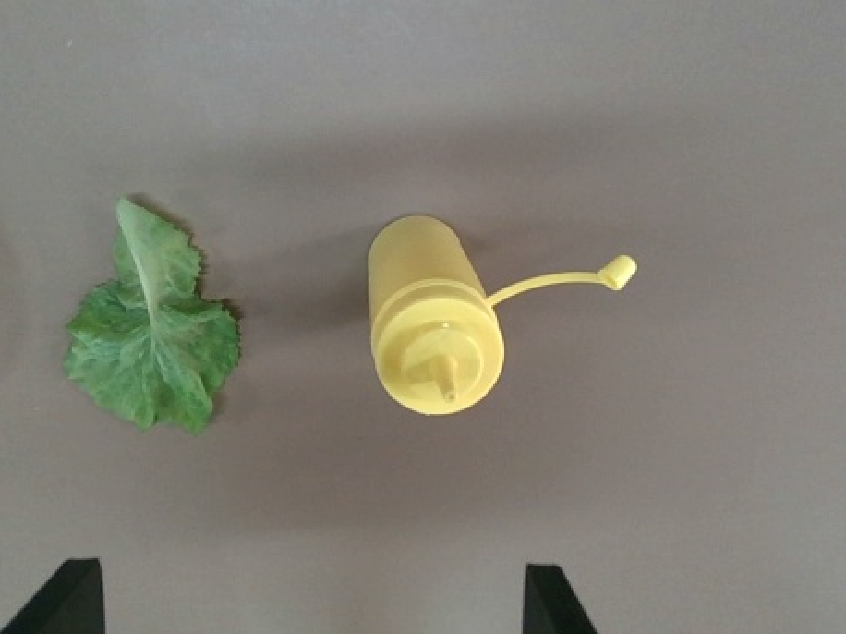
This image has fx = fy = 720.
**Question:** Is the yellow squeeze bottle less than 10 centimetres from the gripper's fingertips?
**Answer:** No

